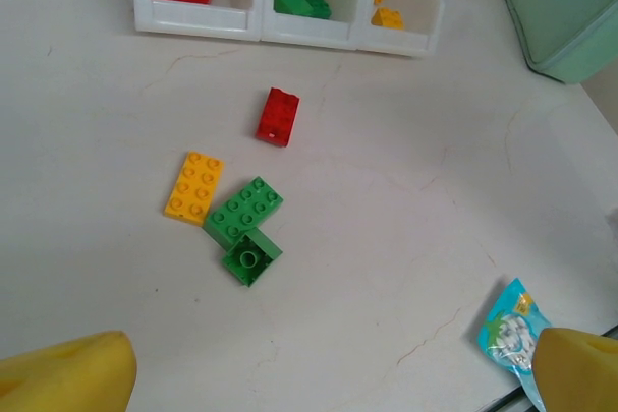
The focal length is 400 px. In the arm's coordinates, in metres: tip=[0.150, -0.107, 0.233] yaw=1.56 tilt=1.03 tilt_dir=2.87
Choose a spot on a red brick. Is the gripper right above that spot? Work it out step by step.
Red brick: pixel (278, 117)
Spot straight below the gripper: (205, 407)
Offset right in the image: about 0.031 m
Offset up in the image: about 0.252 m
Image right, in the arm's axes = (cos(yaw), sin(yaw)) = (cos(1.56), sin(1.56)) = (0.011, 1.000)
Image up, in the arm's axes = (-sin(yaw), cos(yaw)) = (-1.000, 0.011)
Move = offset right * image right + offset up * image up = 0.031 * (0.011, 1.000) + 0.252 * (-1.000, 0.011) = (-0.252, 0.034) m
Target = tip + move = (0.150, -0.107) + (-0.252, 0.034) = (-0.102, -0.073) m
Distance to move = sqrt((-0.252)^2 + 0.034^2) = 0.254 m
Lined up (within 0.02 m)? 0.254 >= 0.02, so no
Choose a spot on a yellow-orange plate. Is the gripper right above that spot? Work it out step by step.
Yellow-orange plate: pixel (193, 188)
Spot straight below the gripper: (205, 407)
Offset right in the image: about -0.034 m
Offset up in the image: about 0.162 m
Image right, in the arm's axes = (cos(yaw), sin(yaw)) = (cos(1.56), sin(1.56)) = (0.011, 1.000)
Image up, in the arm's axes = (-sin(yaw), cos(yaw)) = (-1.000, 0.011)
Move = offset right * image right + offset up * image up = -0.034 * (0.011, 1.000) + 0.162 * (-1.000, 0.011) = (-0.162, -0.032) m
Target = tip + move = (0.150, -0.107) + (-0.162, -0.032) = (-0.012, -0.139) m
Distance to move = sqrt((-0.162)^2 + (-0.032)^2) = 0.165 m
Lined up (within 0.02 m)? 0.165 >= 0.02, so no
